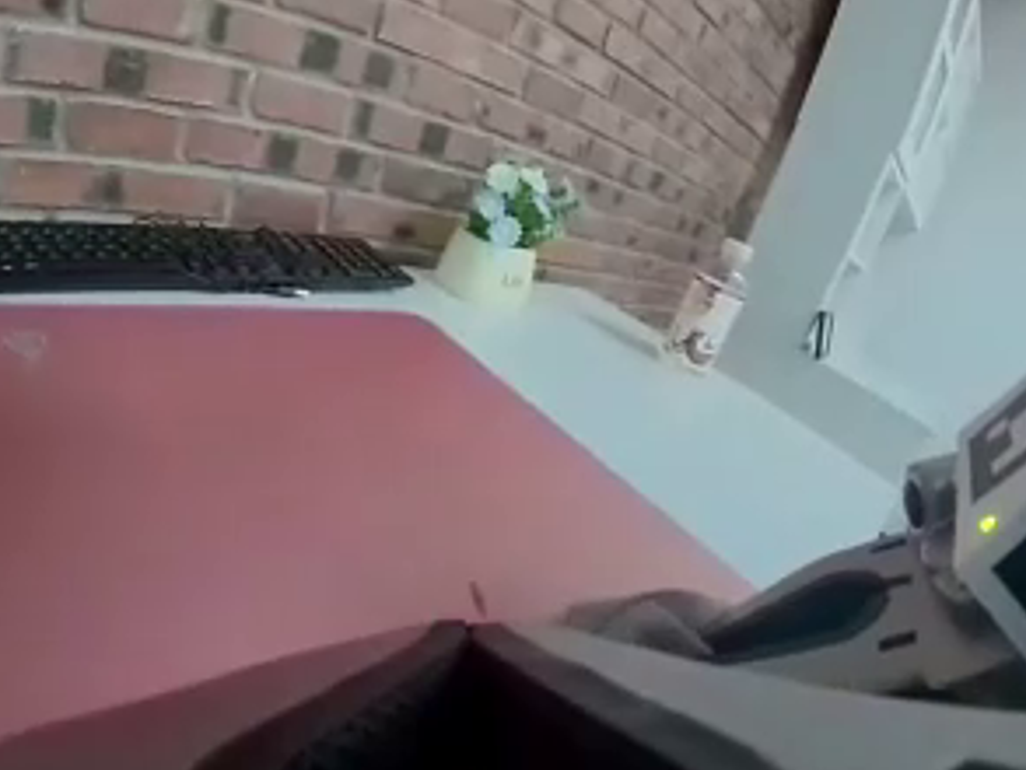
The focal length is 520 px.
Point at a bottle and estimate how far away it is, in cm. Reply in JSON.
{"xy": [709, 302], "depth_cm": 63.7}
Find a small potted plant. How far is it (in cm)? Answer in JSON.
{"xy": [516, 215], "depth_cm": 58.6}
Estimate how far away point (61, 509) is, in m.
0.192
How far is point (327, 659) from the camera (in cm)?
9.0
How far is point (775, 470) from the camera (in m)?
0.486
